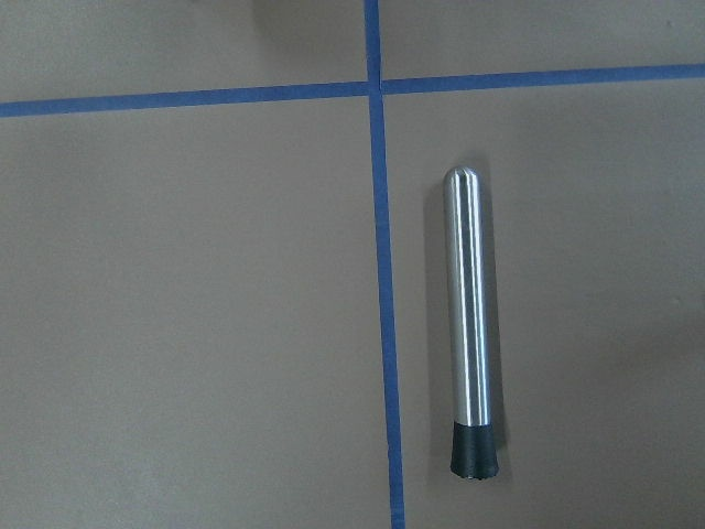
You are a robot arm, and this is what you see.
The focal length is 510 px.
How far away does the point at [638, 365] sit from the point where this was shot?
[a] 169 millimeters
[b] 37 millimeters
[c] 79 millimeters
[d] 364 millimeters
d
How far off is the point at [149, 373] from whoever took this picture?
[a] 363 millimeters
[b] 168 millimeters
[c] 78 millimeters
a
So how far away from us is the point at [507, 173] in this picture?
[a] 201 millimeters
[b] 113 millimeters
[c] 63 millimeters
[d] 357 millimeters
d
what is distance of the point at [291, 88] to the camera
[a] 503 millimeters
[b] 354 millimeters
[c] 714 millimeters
b
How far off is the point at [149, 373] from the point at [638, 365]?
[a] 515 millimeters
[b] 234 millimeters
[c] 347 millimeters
c
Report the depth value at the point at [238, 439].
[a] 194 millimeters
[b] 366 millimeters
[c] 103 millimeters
b
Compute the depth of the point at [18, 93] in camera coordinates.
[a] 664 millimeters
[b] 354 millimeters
b
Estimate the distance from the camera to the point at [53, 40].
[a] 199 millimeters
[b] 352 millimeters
b
